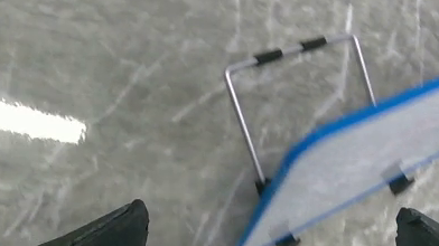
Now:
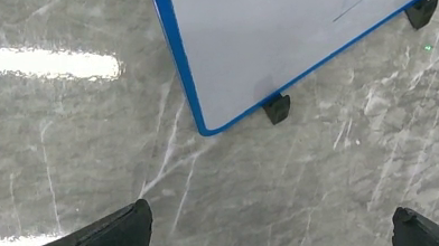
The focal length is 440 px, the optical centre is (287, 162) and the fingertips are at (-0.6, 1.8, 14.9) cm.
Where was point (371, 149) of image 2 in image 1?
out of view
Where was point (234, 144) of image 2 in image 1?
out of view
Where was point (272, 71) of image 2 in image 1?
[290, 215]
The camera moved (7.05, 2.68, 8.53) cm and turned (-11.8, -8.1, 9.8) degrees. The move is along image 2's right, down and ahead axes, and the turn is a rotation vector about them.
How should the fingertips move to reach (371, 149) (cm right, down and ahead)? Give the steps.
Same point in image 1: out of view, so can't triangulate
Depth by eye ≈ 37.1 cm
Right of the camera = (x - centre x) · depth / focal length = (371 - 287) · 37.1 / 440 = 7.1 cm
Down from the camera = (y - centre y) · depth / focal length = (149 - 162) · 37.1 / 440 = -1.1 cm
From the fingertips = (right, down, depth) - fingertips = (7.1, -1.1, 37.1) - (-0.6, 1.8, 14.9) = (7.7, -2.9, 22.2) cm
Is that point where the fingertips would close? no
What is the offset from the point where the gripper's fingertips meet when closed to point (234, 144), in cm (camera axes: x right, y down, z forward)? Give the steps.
Same point in image 1: out of view, so can't triangulate
Depth by eye ≈ 32.9 cm
Right of the camera = (x - centre x) · depth / focal length = (234 - 287) · 32.9 / 440 = -4.0 cm
Down from the camera = (y - centre y) · depth / focal length = (144 - 162) · 32.9 / 440 = -1.3 cm
From the fingertips = (right, down, depth) - fingertips = (-4.0, -1.3, 32.9) - (-0.6, 1.8, 14.9) = (-3.4, -3.1, 18.0) cm
Is that point where the fingertips would close? no
